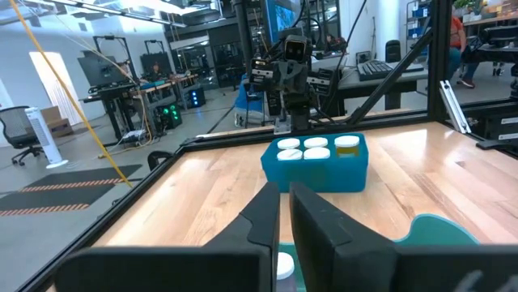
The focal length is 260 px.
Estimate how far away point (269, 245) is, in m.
0.060
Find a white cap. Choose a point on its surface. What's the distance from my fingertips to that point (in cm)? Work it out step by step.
Where the fingertips would meet: at (285, 194), depth ≈ 11.0 cm
White cap: at (316, 153), depth ≈ 45.2 cm
Ahead = object depth − fingertip depth = 45.2 − 11.0 = 34.2 cm
Right of the fingertips ≈ 8.4 cm
Down from the fingertips ≈ -1.0 cm
Straight-line distance = √(ahead² + right² + down²) = √(34.2² + 8.4² + (-1.0)²) = 35.2 cm
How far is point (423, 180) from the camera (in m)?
0.438
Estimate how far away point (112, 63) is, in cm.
380.5
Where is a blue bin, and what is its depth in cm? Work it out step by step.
Location: (335, 174)
Edges: (261, 162), (367, 162)
Size in the image = 367 − 261 = 106 px
True size ≈ 17.4 cm
Distance = focal length × true size / size in the image = 260 × 17.4 / 106 = 42.7 cm
